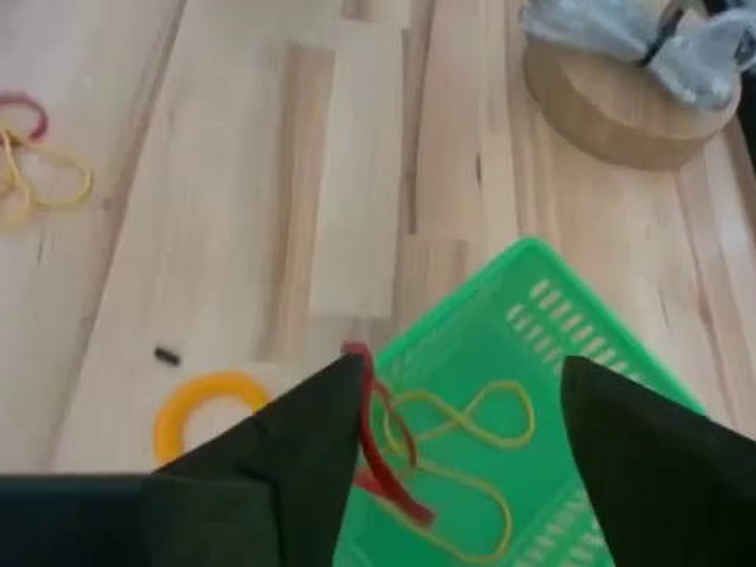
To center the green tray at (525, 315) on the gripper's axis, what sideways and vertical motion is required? right: 37 mm, down: 45 mm
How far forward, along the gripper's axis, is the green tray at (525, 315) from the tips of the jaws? approx. 132 mm
